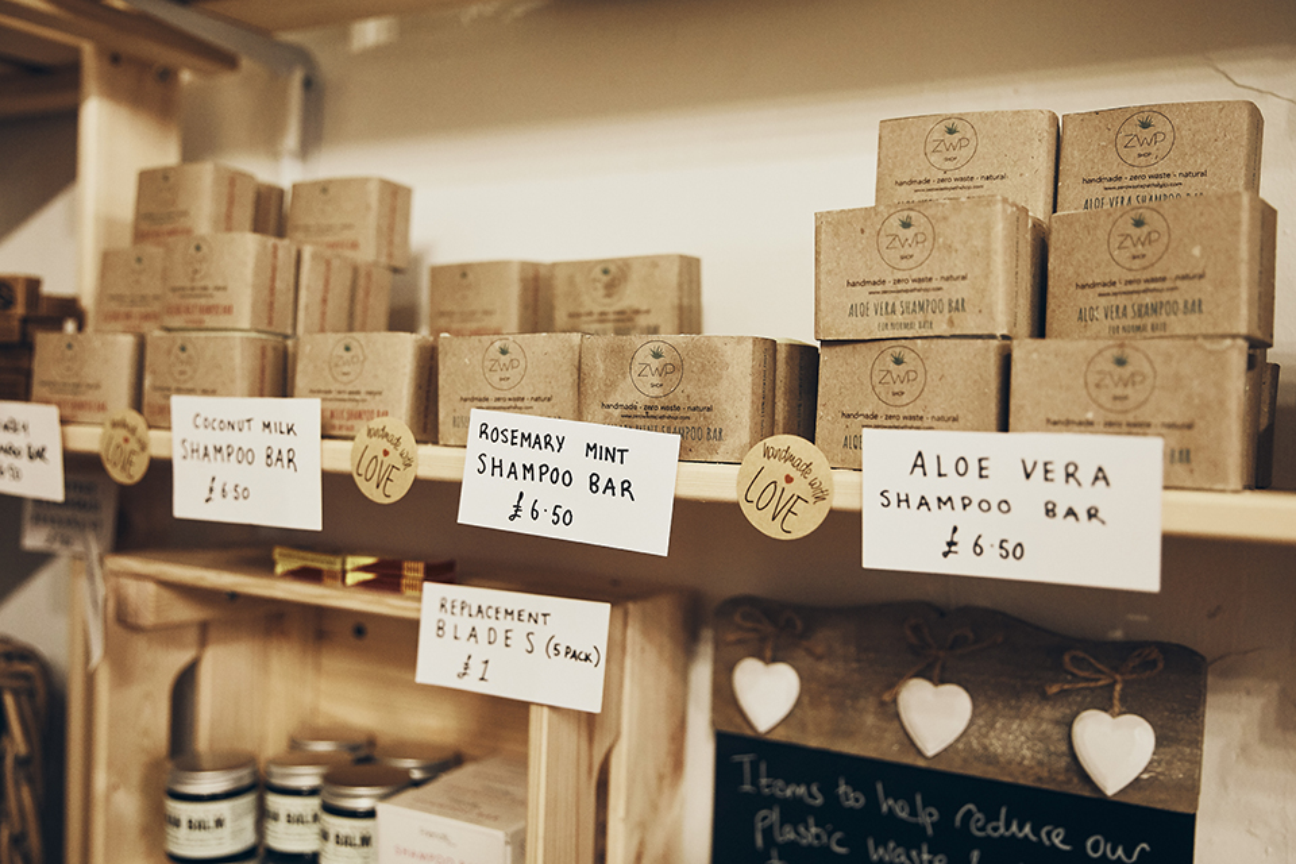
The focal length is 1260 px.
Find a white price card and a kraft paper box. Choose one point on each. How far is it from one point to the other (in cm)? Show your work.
White price card: pixel (1014, 505), depth ≈ 42.2 cm
Kraft paper box: pixel (1149, 400), depth ≈ 41.4 cm
Difference in the image plane ≈ 5.5 cm
Depth difference = 42.2 - 41.4 = 0.8 cm
Total distance = sqrt(difference in the image plane^2 + depth difference^2) = sqrt(5.5^2 + 0.8^2) = 5.6 cm
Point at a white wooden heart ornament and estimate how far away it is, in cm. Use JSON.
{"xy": [1113, 747], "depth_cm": 51.4}
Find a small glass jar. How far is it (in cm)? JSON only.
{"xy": [417, 759], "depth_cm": 64.1}
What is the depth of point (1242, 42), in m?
0.522
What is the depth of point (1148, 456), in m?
0.405
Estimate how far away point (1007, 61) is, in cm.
56.4
